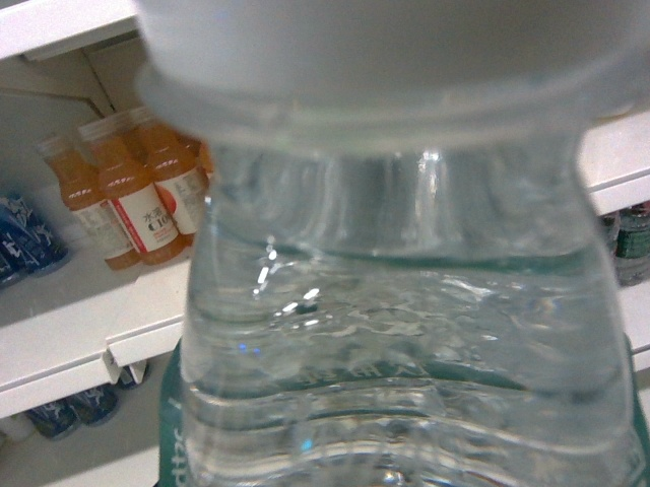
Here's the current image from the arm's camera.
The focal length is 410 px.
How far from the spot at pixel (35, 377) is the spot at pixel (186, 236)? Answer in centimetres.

Approximately 24.3 centimetres.

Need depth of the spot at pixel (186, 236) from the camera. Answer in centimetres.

Approximately 58.1 centimetres.

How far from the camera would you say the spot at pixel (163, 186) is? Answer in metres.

Approximately 0.539 metres.

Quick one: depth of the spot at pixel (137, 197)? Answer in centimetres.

Approximately 52.7 centimetres.

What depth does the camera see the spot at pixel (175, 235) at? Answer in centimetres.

Approximately 57.1 centimetres.

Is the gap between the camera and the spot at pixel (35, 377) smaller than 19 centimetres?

No.

